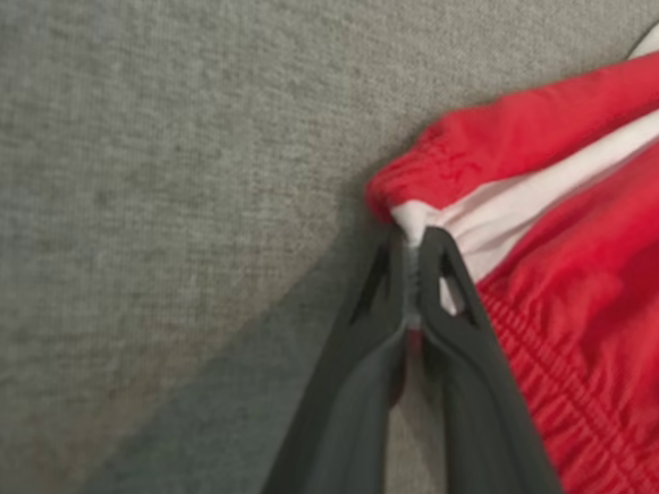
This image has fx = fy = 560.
- real distance the point at (20, 27) to the point at (134, 436): 0.052 metres
- the point at (6, 7) depth value: 0.065 metres
- the point at (187, 57) distance to camera: 0.080 metres
- the point at (134, 436) depth from viewpoint: 0.076 metres
- the point at (113, 78) depth estimate: 0.073 metres
- 3D distance between the point at (6, 7) and the point at (187, 57): 0.022 metres
